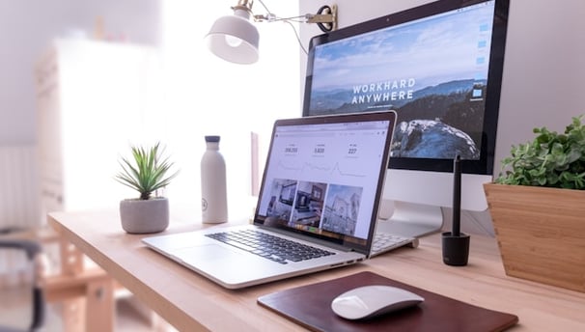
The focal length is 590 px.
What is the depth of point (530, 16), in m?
1.115
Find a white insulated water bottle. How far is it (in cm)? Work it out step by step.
Position in the image: (213, 183)
Endpoints: (211, 136), (214, 223)
Span in the image = sqrt((214 - 211)^2 + (223 - 136)^2) = 87 px
Actual span: about 18.8 cm
Distance = focal length * actual span / span in the image = 590 * 18.8 / 87 = 127.5 cm
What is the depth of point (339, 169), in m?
1.023
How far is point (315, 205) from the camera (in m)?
1.046
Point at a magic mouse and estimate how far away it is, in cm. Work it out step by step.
Position in the image: (373, 301)
Endpoints: (331, 306), (422, 297)
Span in the image = sqrt((422 - 331)^2 + (306 - 297)^2) = 91 px
Actual span: about 10.9 cm
Distance = focal length * actual span / span in the image = 590 * 10.9 / 91 = 70.7 cm
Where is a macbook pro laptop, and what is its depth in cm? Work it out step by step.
Position in the image: (301, 206)
Endpoints: (205, 275), (394, 124)
Span in the image = sqrt((394 - 205)^2 + (275 - 124)^2) = 242 px
Actual span: about 41.6 cm
Distance = focal length * actual span / span in the image = 590 * 41.6 / 242 = 101.4 cm
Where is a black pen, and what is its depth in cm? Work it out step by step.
Position in the image: (457, 195)
Endpoints: (456, 235), (458, 153)
Span in the image = sqrt((458 - 456)^2 + (235 - 153)^2) = 82 px
Actual span: about 13.0 cm
Distance = focal length * actual span / span in the image = 590 * 13.0 / 82 = 93.5 cm
